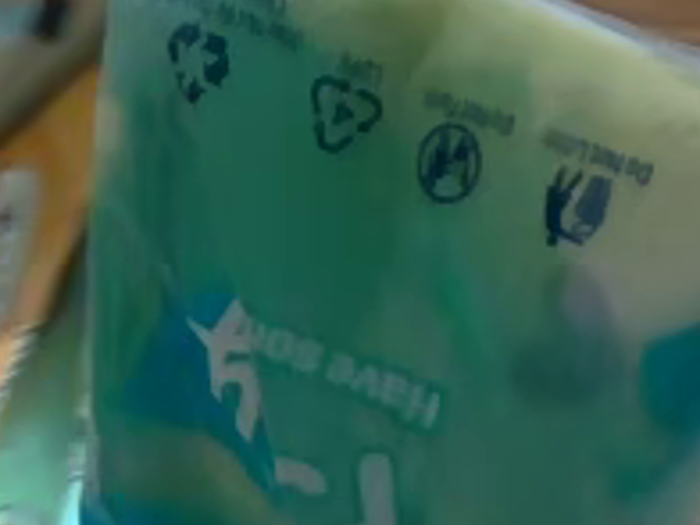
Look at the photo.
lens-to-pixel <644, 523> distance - 2.7 in.
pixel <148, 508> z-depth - 4.1 in.
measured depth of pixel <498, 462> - 2.7 in.
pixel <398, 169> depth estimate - 2.8 in.
